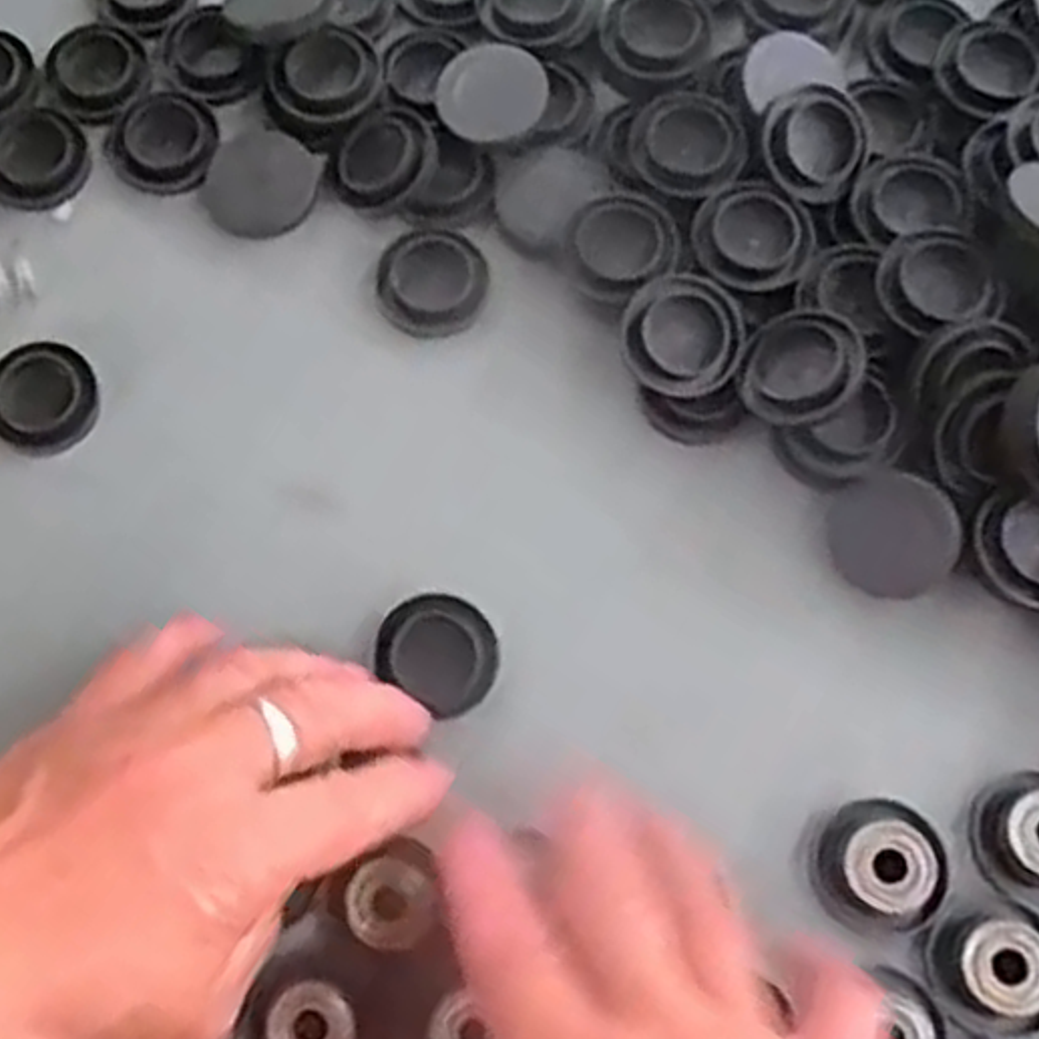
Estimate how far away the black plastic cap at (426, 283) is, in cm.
39.6
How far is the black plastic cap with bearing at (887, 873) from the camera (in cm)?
33.9
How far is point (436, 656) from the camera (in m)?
0.353
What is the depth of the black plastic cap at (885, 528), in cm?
36.0
